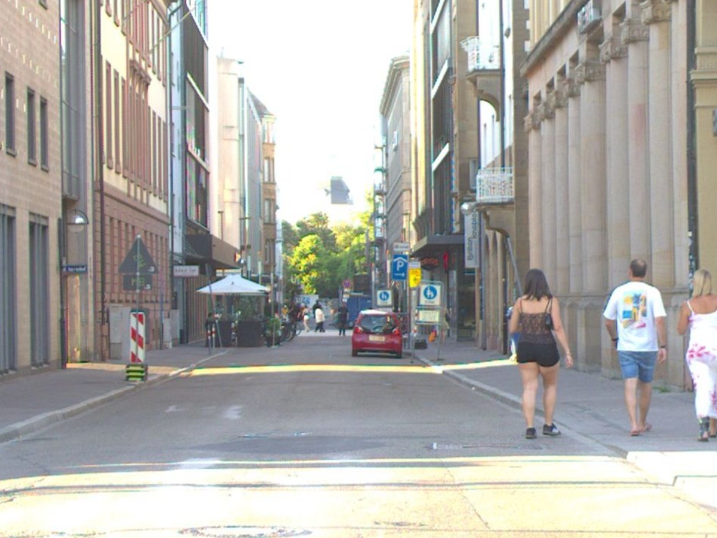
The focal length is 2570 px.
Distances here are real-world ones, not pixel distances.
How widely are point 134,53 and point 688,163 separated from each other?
3865 cm

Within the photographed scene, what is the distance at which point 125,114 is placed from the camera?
72386 millimetres

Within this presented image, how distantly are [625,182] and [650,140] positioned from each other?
458 cm

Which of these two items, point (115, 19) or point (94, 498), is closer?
point (94, 498)

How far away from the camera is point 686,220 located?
39112 millimetres

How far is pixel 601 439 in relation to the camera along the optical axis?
995 inches

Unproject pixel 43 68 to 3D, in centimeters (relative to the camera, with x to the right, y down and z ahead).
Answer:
(-646, -408, 5303)

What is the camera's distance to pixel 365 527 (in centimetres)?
1567

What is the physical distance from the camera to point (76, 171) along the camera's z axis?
195 ft

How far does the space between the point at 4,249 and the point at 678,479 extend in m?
28.4

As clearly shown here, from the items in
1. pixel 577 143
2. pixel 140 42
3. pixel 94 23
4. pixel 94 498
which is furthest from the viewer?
pixel 140 42

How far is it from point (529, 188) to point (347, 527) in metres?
57.4

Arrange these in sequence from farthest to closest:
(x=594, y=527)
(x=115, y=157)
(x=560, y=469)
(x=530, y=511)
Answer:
(x=115, y=157) → (x=560, y=469) → (x=530, y=511) → (x=594, y=527)

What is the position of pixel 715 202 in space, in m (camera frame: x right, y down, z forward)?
(4.92, -0.91, 35.39)

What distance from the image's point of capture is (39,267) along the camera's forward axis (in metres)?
52.2

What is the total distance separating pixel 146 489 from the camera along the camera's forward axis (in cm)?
1906

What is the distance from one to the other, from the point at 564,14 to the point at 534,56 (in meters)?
9.96

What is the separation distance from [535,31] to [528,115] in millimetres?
3240

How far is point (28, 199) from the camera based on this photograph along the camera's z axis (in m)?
50.3

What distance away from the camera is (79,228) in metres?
59.1

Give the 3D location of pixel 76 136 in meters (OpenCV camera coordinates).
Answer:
(-6.45, -3.02, 59.07)

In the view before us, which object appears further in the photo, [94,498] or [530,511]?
[94,498]
